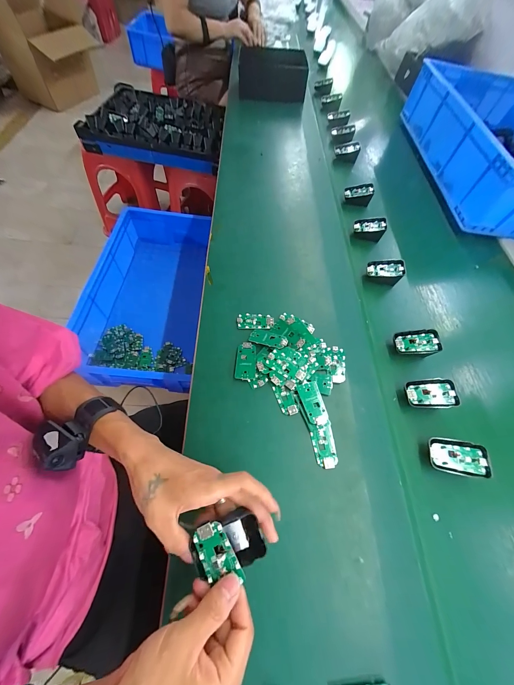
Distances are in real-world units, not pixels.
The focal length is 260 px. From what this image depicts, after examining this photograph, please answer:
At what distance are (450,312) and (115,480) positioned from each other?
698 mm

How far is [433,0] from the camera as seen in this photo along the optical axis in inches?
41.37

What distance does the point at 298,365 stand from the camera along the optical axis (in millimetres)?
408

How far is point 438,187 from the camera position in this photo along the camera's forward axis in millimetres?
721

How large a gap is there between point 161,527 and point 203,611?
7.4 cm

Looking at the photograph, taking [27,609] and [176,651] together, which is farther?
[27,609]

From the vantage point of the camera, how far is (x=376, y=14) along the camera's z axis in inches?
50.80

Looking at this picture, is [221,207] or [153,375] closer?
[221,207]

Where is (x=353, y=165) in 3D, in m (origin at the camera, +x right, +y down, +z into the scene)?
(0.284, -0.518, 0.757)

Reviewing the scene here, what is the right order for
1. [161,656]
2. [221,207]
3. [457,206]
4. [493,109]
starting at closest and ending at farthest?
[161,656] < [221,207] < [457,206] < [493,109]

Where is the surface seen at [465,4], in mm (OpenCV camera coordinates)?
(831, -1343, 1029)

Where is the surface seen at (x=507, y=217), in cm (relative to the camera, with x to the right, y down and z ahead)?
(57.7, -28.6, 59.5)

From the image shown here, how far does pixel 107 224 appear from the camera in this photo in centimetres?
143.5

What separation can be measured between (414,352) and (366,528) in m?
0.275

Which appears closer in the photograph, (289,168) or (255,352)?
(255,352)

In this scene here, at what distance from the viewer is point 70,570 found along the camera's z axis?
1.075ft

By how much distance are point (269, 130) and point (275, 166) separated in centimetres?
14.0

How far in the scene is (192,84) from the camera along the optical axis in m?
1.268

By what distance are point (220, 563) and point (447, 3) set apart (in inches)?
75.48

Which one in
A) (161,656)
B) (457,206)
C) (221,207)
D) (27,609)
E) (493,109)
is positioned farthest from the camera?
(493,109)

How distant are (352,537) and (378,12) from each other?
7.144 ft

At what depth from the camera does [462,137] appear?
65.2cm

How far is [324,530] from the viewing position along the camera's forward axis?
314 mm
